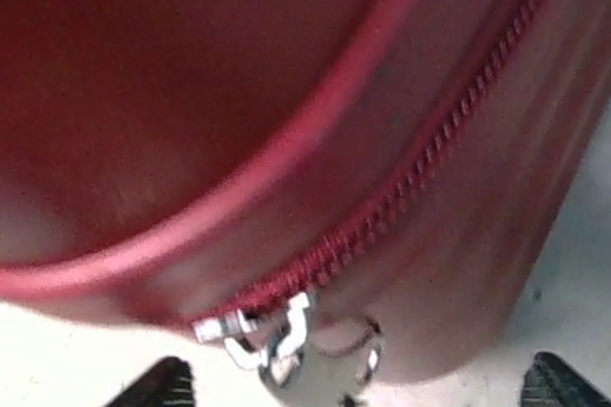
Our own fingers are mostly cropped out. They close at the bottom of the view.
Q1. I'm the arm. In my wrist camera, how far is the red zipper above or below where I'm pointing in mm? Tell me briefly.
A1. Just 28 millimeters up.

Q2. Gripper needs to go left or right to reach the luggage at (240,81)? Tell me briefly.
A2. Left, that's it.

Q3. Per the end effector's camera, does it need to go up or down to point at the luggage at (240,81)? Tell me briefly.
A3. Up from the camera's view.

